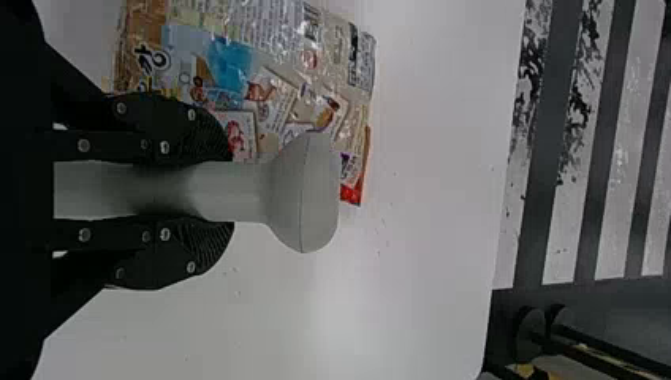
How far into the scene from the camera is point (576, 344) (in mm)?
2329

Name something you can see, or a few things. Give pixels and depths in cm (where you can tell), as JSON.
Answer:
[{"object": "scanner", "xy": [304, 192]}, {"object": "snack bag", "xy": [269, 78], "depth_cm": 24.7}]

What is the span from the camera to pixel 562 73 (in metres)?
2.01

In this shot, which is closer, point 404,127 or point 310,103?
point 310,103

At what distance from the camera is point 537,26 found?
6.013ft

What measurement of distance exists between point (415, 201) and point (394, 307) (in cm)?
12.8

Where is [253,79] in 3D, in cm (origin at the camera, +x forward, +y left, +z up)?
(24.1, 6.1, 7.6)

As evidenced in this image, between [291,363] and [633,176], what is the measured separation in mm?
3383

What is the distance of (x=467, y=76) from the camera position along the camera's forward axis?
44.4 centimetres

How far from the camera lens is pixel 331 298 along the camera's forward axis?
1.171 feet

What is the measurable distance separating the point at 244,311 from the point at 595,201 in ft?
9.22

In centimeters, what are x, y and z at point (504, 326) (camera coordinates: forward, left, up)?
(190.7, -91.1, -77.3)

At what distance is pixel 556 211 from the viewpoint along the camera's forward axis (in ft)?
6.91

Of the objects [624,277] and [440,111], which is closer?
[440,111]

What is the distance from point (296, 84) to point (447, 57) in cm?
24.4

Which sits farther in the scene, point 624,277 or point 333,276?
point 624,277

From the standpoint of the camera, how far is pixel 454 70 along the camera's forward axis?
430 millimetres

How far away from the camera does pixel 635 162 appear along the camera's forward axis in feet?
8.93
